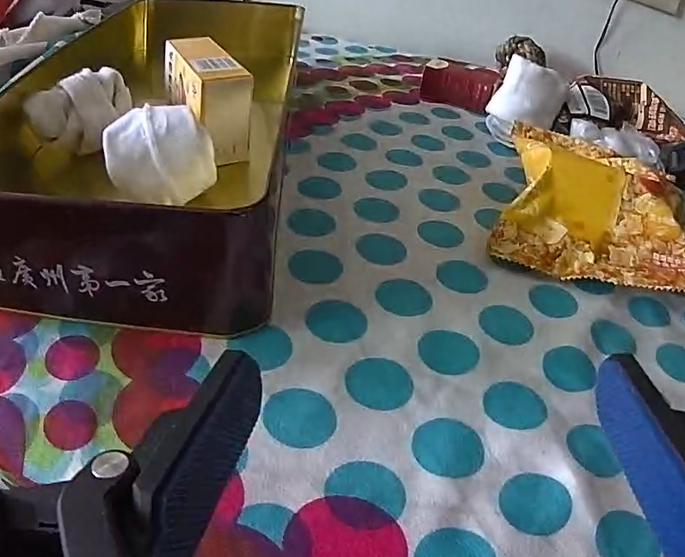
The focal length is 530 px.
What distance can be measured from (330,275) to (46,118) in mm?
174

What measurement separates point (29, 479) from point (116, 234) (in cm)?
9.0

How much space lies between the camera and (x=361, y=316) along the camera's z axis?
8.47 inches

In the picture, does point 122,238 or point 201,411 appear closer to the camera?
point 201,411

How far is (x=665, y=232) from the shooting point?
0.238 meters

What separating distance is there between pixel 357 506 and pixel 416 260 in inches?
5.10

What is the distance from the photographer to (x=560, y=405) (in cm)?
18.5

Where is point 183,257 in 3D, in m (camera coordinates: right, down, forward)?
(-0.054, -0.006, 0.173)

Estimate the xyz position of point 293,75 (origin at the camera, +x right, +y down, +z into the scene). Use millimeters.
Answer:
(-30, -111, 277)

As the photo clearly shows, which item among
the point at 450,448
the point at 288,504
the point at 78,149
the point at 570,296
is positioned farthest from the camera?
the point at 78,149

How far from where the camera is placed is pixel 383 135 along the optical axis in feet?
1.167

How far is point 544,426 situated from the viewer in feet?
0.581

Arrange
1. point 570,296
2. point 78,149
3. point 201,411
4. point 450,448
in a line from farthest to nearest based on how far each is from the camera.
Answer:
point 78,149, point 570,296, point 450,448, point 201,411

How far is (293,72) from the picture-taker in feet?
0.913

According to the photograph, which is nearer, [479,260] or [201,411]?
[201,411]

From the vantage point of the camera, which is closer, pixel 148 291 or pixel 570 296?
pixel 148 291

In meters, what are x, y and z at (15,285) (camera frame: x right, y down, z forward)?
(-0.129, 0.007, 0.179)

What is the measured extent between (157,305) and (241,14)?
0.335 m

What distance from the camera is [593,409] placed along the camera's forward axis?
0.602 ft

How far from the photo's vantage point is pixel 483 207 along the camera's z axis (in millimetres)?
295

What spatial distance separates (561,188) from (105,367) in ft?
0.749

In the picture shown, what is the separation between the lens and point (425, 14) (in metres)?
0.511

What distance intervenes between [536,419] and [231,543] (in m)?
0.113
